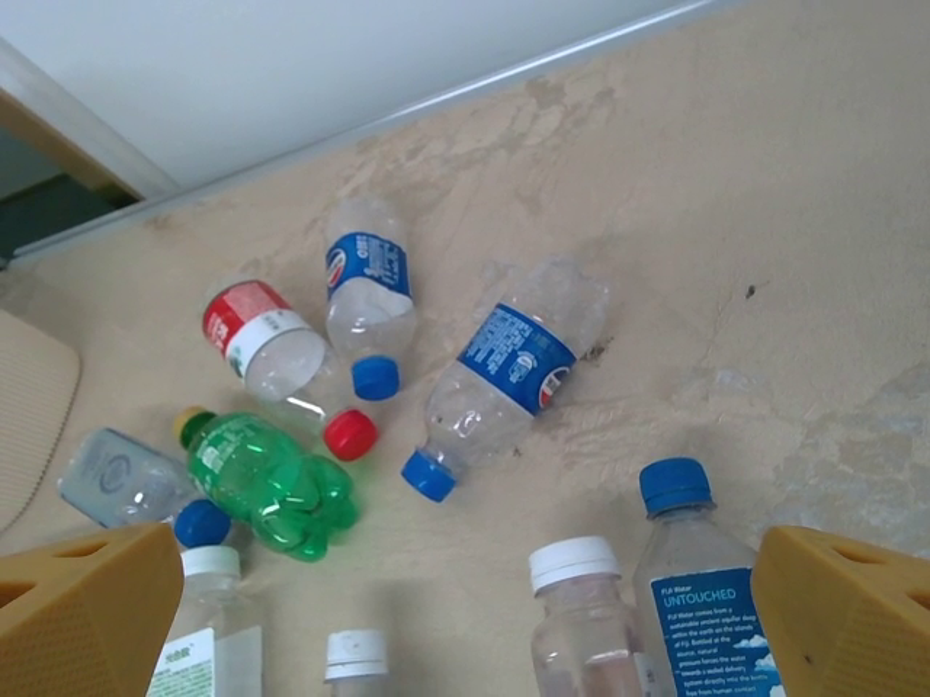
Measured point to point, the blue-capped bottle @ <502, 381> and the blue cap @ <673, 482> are 10 centimeters apart.
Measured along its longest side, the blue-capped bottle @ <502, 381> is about 15 centimeters.
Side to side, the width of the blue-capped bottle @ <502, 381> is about 5 centimeters.
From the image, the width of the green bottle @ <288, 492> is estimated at 6 centimeters.
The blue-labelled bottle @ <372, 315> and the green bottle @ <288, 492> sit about 12 centimeters from each other.
